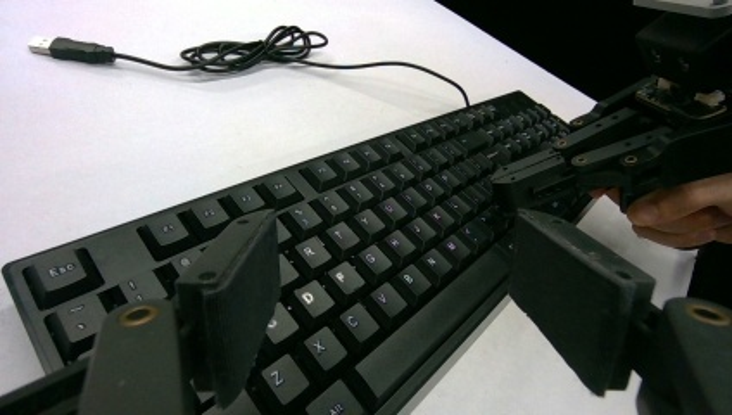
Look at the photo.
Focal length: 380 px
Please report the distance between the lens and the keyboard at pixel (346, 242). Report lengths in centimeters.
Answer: Roughly 18.3 cm.
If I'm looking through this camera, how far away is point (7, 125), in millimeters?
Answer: Somewhere near 197 mm.
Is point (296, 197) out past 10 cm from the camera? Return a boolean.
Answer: true
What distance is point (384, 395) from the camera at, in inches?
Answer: 5.6 in.
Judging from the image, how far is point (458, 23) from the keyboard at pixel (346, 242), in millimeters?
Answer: They're about 514 mm apart.
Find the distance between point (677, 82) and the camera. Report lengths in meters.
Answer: Close to 0.208 m.
